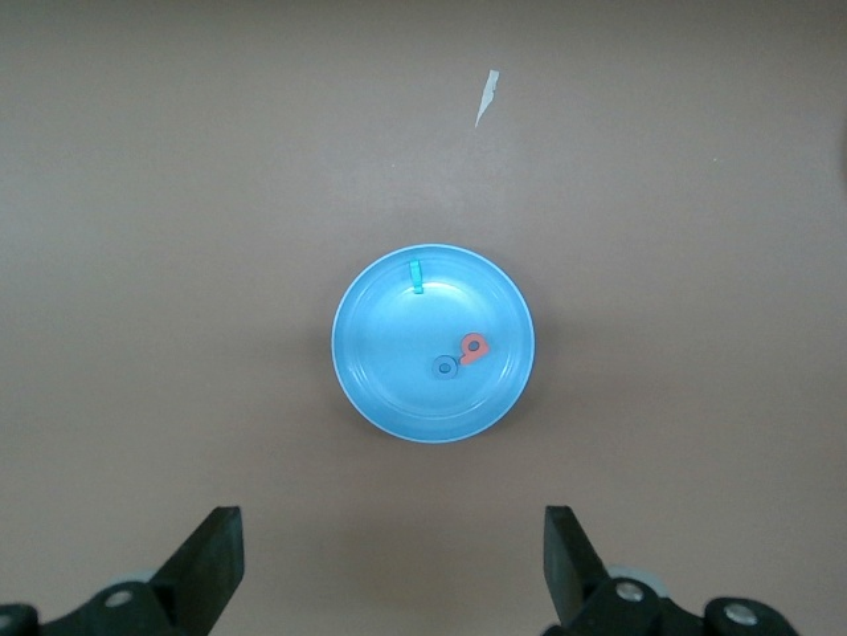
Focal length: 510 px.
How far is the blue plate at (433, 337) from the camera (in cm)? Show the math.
True size ≈ 19.7 cm
Edges: (332, 343), (534, 343)
Apparent size = 534 − 332 = 202 px
Depth = focal length × true size ÷ apparent size = 510 × 19.7 ÷ 202 = 49.7 cm
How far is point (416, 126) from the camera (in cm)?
49.5
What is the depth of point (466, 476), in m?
0.54
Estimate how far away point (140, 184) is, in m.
0.51
